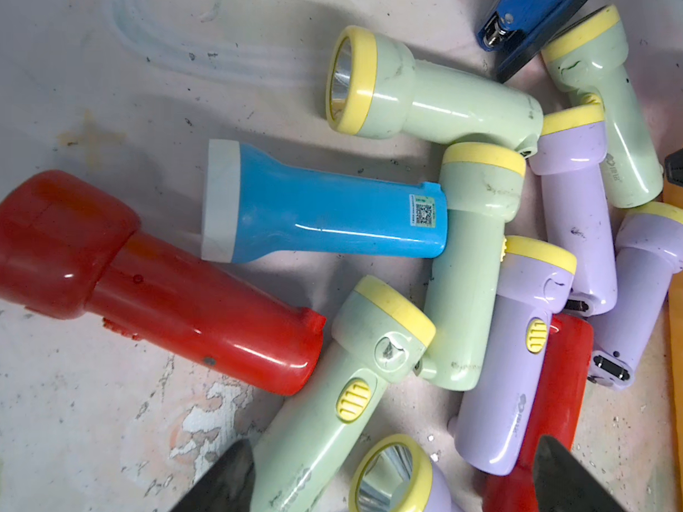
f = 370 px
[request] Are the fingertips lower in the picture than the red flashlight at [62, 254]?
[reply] Yes.
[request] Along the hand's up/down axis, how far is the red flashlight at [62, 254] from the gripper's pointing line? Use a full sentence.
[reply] In the tool frame, the up-or-down offset from the tool line to the red flashlight at [62, 254] is 2.3 cm up.
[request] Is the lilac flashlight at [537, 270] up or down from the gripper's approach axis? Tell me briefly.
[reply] Move the gripper down.
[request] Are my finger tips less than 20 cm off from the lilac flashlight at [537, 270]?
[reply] Yes
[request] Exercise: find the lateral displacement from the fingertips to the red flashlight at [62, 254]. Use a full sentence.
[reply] For the fingers to line up with the red flashlight at [62, 254], the hand should shift 11.3 cm left.
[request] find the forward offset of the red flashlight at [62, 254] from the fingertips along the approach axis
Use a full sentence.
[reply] The gripper's remaining advance to be level with the red flashlight at [62, 254] is 4.9 cm.
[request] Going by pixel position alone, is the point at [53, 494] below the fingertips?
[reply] Yes.
